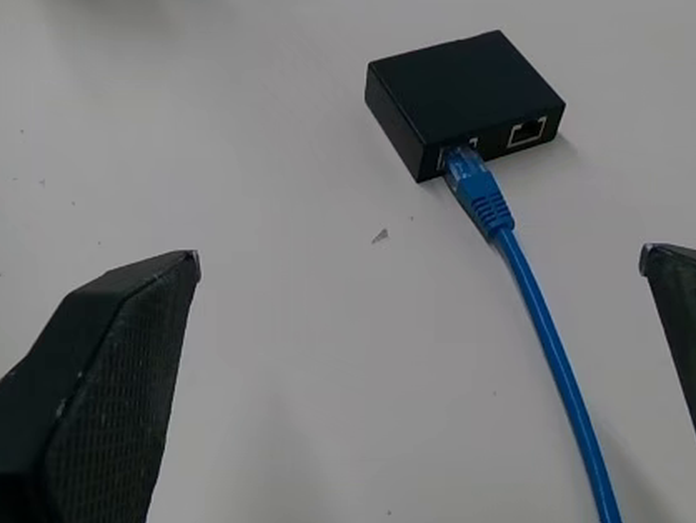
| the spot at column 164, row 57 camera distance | 9.8 inches |
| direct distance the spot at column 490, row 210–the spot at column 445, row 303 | 1.3 inches |
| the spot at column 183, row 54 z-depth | 9.8 inches |
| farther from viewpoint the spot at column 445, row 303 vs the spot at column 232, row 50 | the spot at column 232, row 50 |
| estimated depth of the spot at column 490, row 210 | 8.0 inches |
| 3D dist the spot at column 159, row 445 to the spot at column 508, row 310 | 5.0 inches |
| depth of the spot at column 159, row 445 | 3.4 inches |
